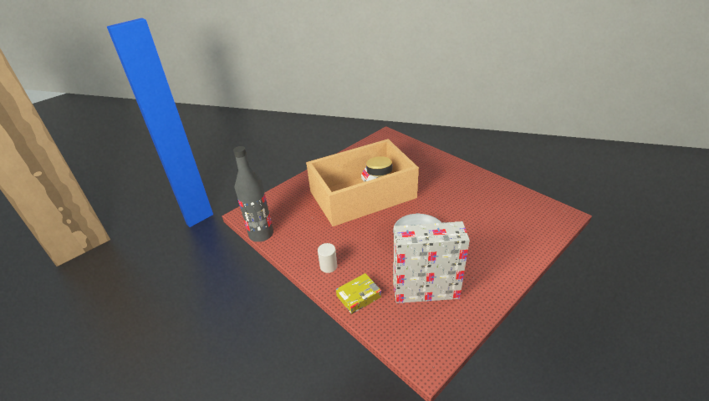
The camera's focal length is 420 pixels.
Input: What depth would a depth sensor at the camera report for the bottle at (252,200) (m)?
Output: 1.15 meters.
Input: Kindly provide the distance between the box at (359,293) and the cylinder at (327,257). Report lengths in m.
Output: 0.13 meters.
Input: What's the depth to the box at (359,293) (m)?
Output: 1.05 meters.
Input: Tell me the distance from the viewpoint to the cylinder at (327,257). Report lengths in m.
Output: 1.11 meters.
